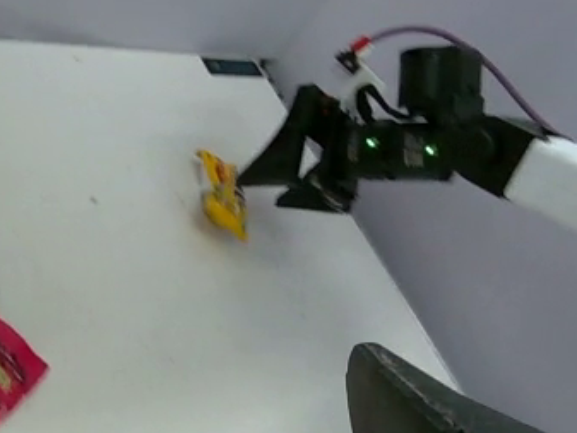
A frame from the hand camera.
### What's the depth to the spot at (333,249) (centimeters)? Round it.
88 centimeters

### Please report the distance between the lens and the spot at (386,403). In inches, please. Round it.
5 inches

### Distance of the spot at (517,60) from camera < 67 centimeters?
nope

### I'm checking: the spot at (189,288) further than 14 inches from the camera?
yep

